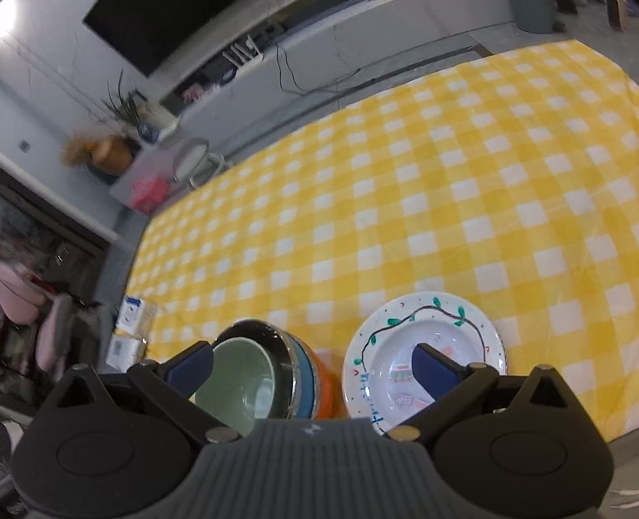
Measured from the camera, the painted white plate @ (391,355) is 25 cm away.
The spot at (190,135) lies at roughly 170 cm from the camera.
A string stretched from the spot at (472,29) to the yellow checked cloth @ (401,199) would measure 146 cm.
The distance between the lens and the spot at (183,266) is 54 cm.
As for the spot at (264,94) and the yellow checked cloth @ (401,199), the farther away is the spot at (264,94).
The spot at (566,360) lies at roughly 18 cm from the camera.
